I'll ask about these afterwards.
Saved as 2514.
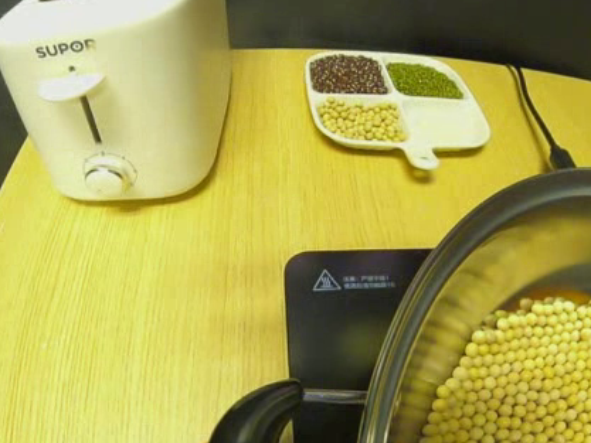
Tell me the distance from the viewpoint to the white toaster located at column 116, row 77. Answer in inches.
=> Around 9.0 inches.
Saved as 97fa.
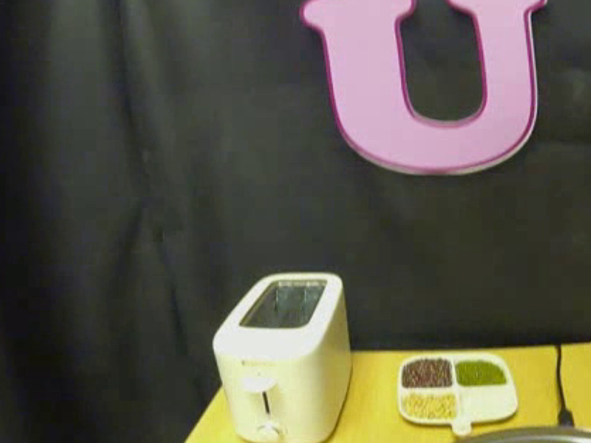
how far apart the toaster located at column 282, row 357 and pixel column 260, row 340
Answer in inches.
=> Around 1.4 inches.
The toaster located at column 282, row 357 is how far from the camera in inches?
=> Around 17.6 inches.
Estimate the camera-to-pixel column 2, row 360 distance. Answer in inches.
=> Around 18.1 inches.
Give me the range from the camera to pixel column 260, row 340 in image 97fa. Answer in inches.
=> Around 18.3 inches.
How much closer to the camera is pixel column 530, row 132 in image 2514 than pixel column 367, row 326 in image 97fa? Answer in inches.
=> 9.9 inches.
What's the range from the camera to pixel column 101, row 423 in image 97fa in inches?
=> Around 23.3 inches.
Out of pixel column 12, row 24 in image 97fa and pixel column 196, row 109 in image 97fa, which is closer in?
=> Pixel column 12, row 24 in image 97fa.
